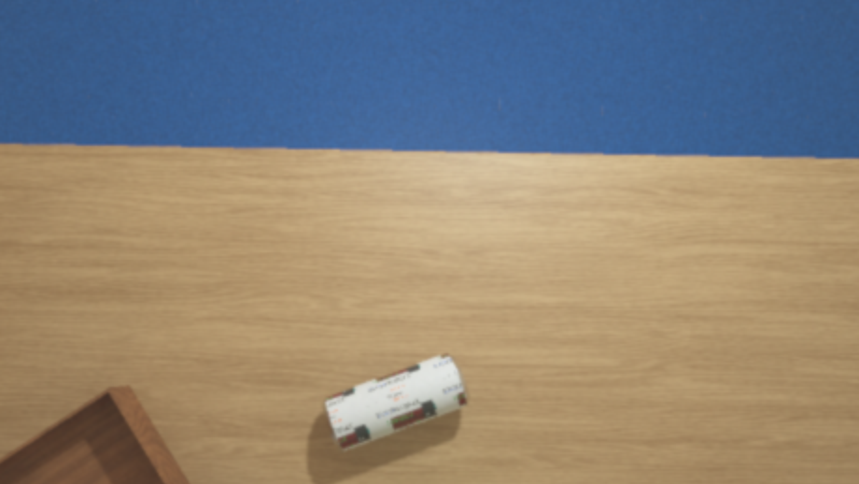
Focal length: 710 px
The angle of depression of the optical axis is 80 deg.
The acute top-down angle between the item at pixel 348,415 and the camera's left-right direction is 20 deg.
